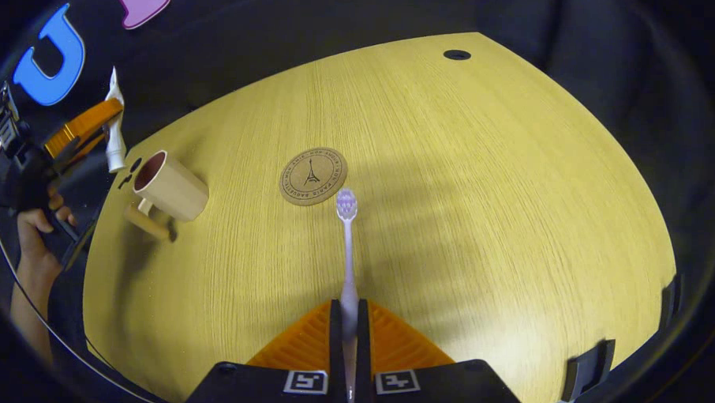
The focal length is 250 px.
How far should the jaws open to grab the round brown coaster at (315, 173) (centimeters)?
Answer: 9.2 cm.
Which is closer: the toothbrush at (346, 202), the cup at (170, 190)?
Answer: The toothbrush.
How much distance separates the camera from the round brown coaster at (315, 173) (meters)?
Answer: 0.327 m.
